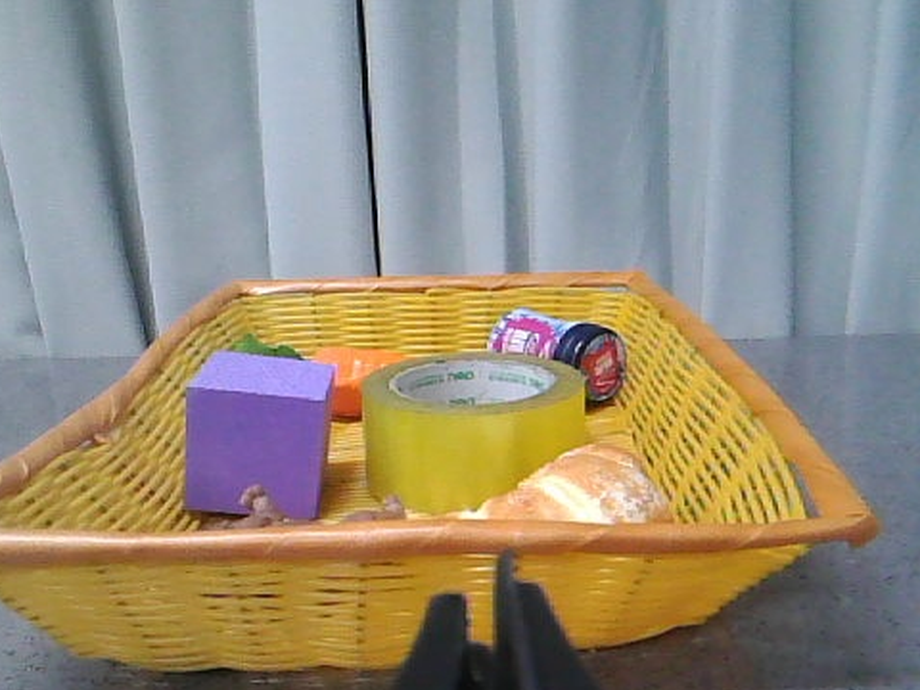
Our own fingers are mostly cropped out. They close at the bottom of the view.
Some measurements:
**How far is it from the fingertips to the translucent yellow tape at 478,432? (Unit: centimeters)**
29.7

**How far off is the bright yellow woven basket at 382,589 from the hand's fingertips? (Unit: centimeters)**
16.8

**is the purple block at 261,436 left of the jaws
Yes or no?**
Yes.

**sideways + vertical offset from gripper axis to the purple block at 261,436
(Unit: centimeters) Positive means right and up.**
-9.8, -8.9

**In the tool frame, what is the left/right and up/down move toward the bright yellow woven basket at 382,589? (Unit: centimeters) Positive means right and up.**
-3.0, -7.9

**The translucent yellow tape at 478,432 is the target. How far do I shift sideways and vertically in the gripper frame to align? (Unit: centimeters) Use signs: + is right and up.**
-0.2, -8.6

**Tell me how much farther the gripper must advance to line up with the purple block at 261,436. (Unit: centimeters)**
28.7

